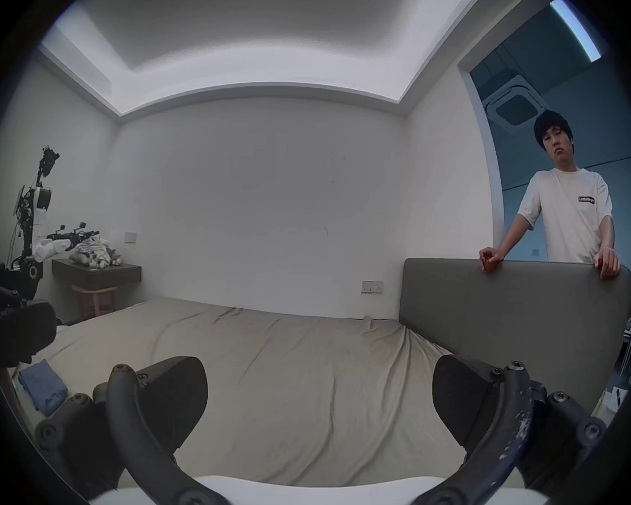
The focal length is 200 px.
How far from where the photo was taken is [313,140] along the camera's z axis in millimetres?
1485

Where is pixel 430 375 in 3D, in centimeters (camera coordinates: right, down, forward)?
(47.3, 50.7, 63.7)

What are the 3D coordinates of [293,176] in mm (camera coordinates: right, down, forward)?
(-169, -583, 1470)

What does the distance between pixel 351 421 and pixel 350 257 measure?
1.159 m

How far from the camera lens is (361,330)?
47.64 inches

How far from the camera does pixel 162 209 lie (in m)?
1.385

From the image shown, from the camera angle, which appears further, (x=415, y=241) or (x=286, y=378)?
(x=415, y=241)

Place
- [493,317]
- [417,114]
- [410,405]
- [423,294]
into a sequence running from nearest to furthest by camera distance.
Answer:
[410,405] < [493,317] < [423,294] < [417,114]

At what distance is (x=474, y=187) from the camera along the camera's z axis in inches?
31.89

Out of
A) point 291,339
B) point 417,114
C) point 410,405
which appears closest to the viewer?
point 410,405

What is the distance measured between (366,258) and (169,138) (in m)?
2.110

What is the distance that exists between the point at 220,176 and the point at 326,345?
4.693ft

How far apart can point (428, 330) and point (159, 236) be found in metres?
2.125

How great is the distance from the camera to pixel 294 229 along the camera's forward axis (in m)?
1.465

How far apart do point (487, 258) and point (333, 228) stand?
105.2 centimetres

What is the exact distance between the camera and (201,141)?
4.642ft

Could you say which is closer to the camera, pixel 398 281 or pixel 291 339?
pixel 291 339

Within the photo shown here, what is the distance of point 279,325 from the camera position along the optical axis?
3.900 feet

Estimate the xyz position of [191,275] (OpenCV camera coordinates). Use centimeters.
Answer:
(-98.1, 17.8, 140.2)

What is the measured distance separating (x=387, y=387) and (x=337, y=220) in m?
1.158

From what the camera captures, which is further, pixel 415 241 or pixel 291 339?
pixel 415 241

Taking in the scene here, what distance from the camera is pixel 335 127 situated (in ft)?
4.926

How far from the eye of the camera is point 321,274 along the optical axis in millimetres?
1474
